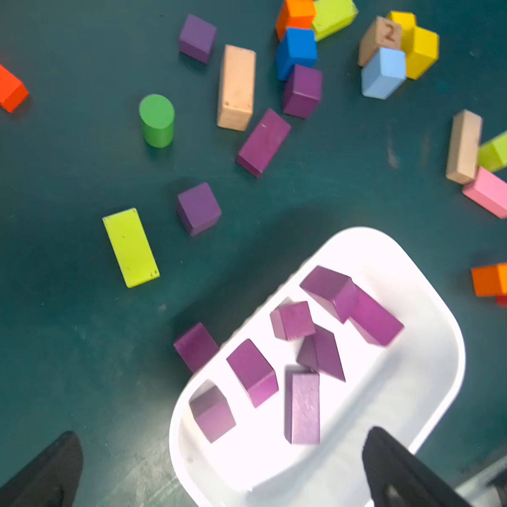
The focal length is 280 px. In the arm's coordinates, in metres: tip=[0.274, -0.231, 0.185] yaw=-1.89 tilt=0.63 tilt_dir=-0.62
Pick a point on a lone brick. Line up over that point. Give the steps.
Lone brick: at (196, 346)
Where the gripper would land: (184, 363)
Gap right in the picture: about 0.009 m
Gap up in the picture: about 0.012 m
Picture right, in the arm's axes = (cos(yaw), sin(yaw)) = (cos(-1.89), sin(-1.89)) = (-0.314, -0.949)
Picture up, in the arm's axes = (-sin(yaw), cos(yaw)) = (0.949, -0.314)
Move = gap right * picture right + gap up * picture up = 0.009 * (-0.314, -0.949) + 0.012 * (0.949, -0.314) = (0.009, -0.012) m
New position = tip + move = (0.274, -0.231) + (0.009, -0.012) = (0.283, -0.243) m
Distance to move = sqrt(0.009^2 + (-0.012)^2) = 0.015 m
Lined up already (within 0.02 m)? 0.015 < 0.02, so yes
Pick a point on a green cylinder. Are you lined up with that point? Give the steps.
Green cylinder: at (156, 121)
Where the gripper would land: (184, 363)
Gap right in the picture: about -0.027 m
Gap up in the picture: about 0.191 m
Picture right, in the arm's axes = (cos(yaw), sin(yaw)) = (cos(-1.89), sin(-1.89)) = (-0.314, -0.949)
Picture up, in the arm's axes = (-sin(yaw), cos(yaw)) = (0.949, -0.314)
Move = gap right * picture right + gap up * picture up = -0.027 * (-0.314, -0.949) + 0.191 * (0.949, -0.314) = (0.190, -0.034) m
New position = tip + move = (0.274, -0.231) + (0.190, -0.034) = (0.464, -0.265) m
Distance to move = sqrt(0.190^2 + (-0.034)^2) = 0.193 m
Lined up (within 0.02 m)? 0.193 >= 0.02, so no
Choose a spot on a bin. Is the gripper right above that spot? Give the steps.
Bin: at (391, 395)
Where the gripper would land: (184, 363)
Gap right in the picture: about 0.199 m
Gap up in the picture: about -0.036 m
Picture right, in the arm's axes = (cos(yaw), sin(yaw)) = (cos(-1.89), sin(-1.89)) = (-0.314, -0.949)
Picture up, in the arm's axes = (-sin(yaw), cos(yaw)) = (0.949, -0.314)
Move = gap right * picture right + gap up * picture up = 0.199 * (-0.314, -0.949) + (-0.036) * (0.949, -0.314) = (-0.097, -0.178) m
New position = tip + move = (0.274, -0.231) + (-0.097, -0.178) = (0.177, -0.409) m
Distance to move = sqrt((-0.097)^2 + (-0.178)^2) = 0.203 m
Lined up (within 0.02 m)? 0.203 >= 0.02, so no
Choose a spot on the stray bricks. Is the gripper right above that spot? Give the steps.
Stray bricks: at (263, 142)
Where the gripper would land: (184, 363)
Gap right in the picture: about 0.074 m
Gap up in the picture: about 0.193 m
Picture right, in the arm's axes = (cos(yaw), sin(yaw)) = (cos(-1.89), sin(-1.89)) = (-0.314, -0.949)
Picture up, in the arm's axes = (-sin(yaw), cos(yaw)) = (0.949, -0.314)
Move = gap right * picture right + gap up * picture up = 0.074 * (-0.314, -0.949) + 0.193 * (0.949, -0.314) = (0.160, -0.131) m
New position = tip + move = (0.274, -0.231) + (0.160, -0.131) = (0.434, -0.362) m
Distance to move = sqrt(0.160^2 + (-0.131)^2) = 0.207 m
Lined up (within 0.02 m)? 0.207 >= 0.02, so no
